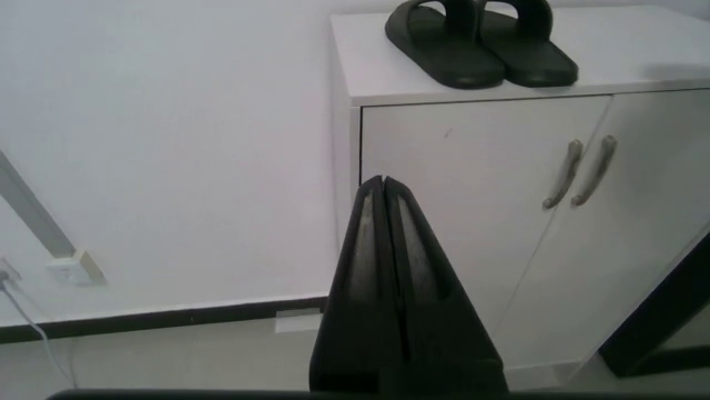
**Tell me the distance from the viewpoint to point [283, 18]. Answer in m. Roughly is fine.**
Around 0.58 metres

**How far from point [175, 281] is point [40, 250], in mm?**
Around 291 millimetres

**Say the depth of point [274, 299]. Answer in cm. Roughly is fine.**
Around 103 centimetres

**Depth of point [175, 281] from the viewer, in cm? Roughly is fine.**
Around 93 centimetres

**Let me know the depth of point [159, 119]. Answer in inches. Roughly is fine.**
Around 26 inches

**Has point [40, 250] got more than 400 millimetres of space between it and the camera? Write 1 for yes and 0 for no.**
1

